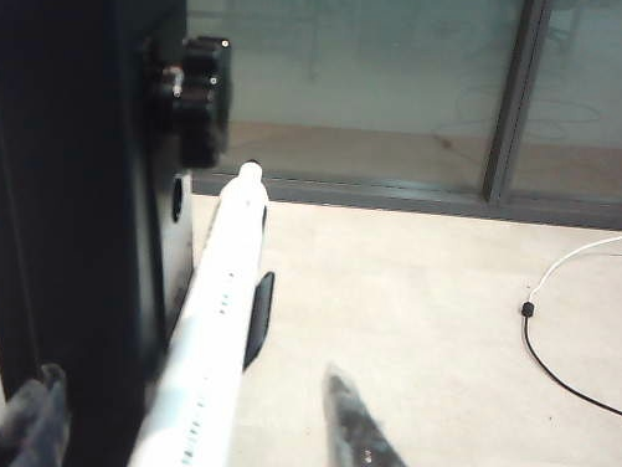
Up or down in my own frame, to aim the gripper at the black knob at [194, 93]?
up
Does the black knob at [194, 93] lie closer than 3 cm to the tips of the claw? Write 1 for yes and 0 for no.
0
